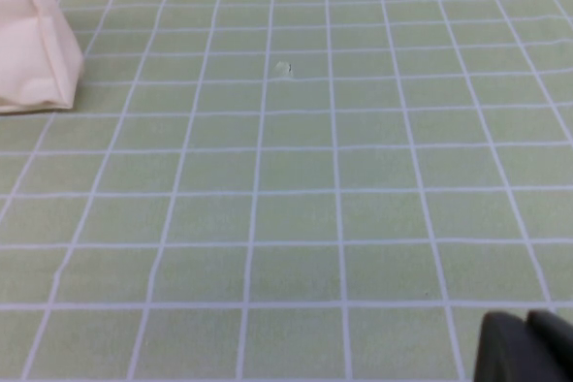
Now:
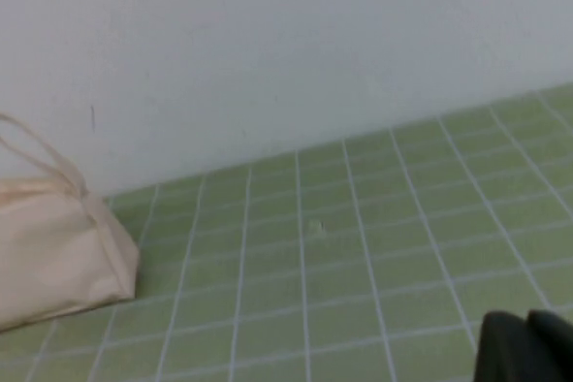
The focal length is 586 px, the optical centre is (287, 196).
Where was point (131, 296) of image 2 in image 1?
[69, 106]
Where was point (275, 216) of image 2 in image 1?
[240, 51]
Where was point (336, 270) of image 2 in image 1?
[298, 117]
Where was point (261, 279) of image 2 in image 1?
[216, 113]
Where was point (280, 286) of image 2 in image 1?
[236, 124]
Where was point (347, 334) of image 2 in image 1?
[299, 181]
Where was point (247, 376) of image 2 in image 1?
[189, 207]
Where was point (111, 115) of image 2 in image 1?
out of view
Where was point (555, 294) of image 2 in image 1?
[516, 174]
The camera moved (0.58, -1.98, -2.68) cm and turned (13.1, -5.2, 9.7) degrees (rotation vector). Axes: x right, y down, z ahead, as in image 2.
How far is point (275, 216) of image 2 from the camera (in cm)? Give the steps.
In image 1: (240, 51)
Lens distortion: small
Without the rotation = (240, 51) rotated by (-13.1, 5.2, -9.7) degrees = (282, 193)
Disparity in y = 193 - 216 = -23 px
Pixels from centre = 193 - 196 = -3 px
Depth = (focal length * move down - pixels from centre * move ahead) / disparity = (586 * (-1.98) - (-3) * (-2.68)) / (-23) = (-1160.28 - 8.04) / (-23) = -1168.32 / (-23) = 50.8 cm
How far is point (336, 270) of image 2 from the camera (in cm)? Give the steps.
In image 1: (298, 117)
Lens distortion: small
Without the rotation = (298, 117) rotated by (-13.1, 5.2, -9.7) degrees = (349, 246)
Disparity in y = 246 - 270 = -24 px
Pixels from centre = 246 - 196 = 50 px
Depth = (focal length * move down - pixels from centre * move ahead) / disparity = (586 * (-1.98) - 50 * (-2.68)) / (-24) = (-1160.28 - (-134)) / (-24) = -1026.28 / (-24) = 42.8 cm
